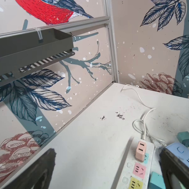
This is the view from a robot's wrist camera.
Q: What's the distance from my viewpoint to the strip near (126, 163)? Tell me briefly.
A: Around 34.5 cm.
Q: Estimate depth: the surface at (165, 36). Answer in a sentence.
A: The depth is 49.4 cm.
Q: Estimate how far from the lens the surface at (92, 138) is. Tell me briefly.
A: Estimated at 49.1 cm.
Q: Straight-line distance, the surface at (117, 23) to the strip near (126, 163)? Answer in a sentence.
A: My estimate is 70.2 cm.
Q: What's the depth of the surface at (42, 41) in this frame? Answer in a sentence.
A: Its depth is about 42.2 cm.
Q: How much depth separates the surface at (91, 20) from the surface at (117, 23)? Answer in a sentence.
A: Depth difference is 9.3 cm.
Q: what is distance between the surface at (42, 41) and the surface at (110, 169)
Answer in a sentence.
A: It's about 50.1 cm.
